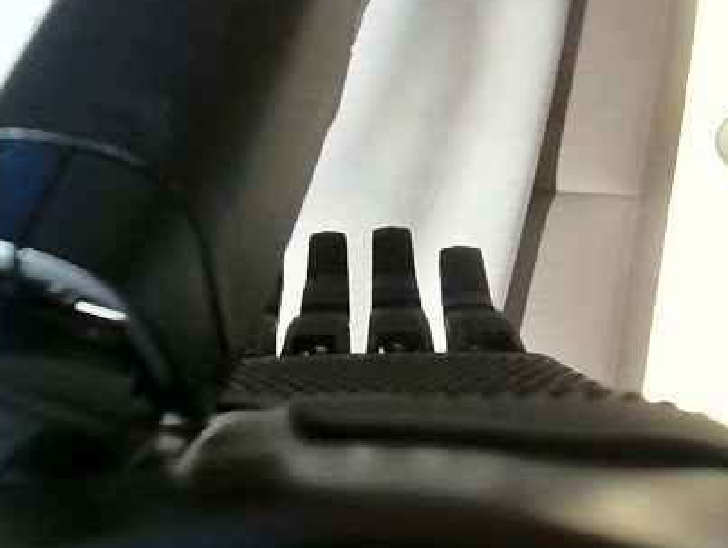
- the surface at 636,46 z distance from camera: 41.3 centimetres.
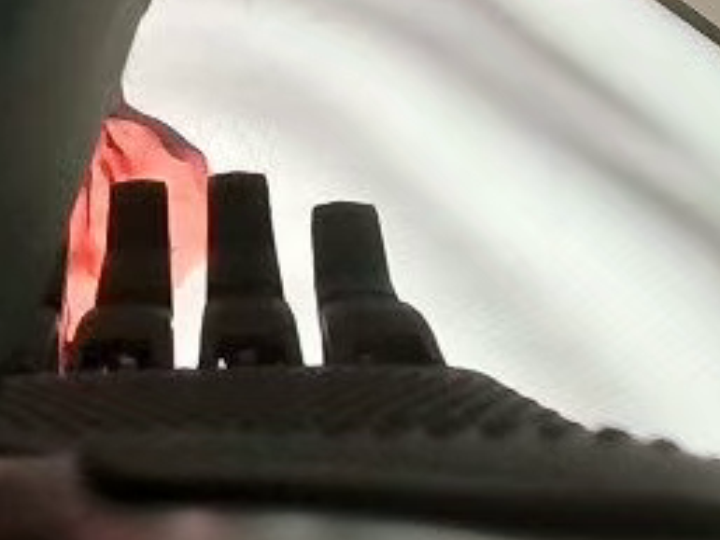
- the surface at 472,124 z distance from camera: 37.9 centimetres.
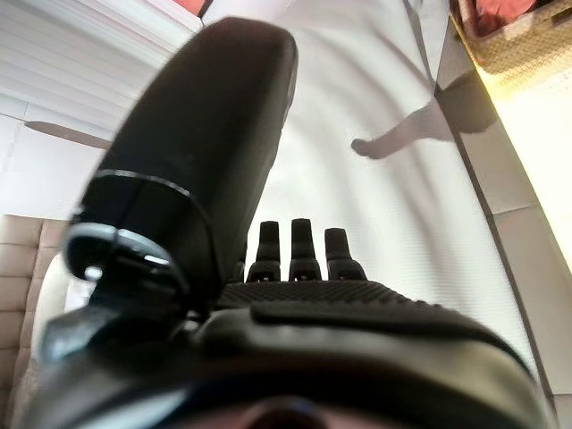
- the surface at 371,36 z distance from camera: 44.0 centimetres.
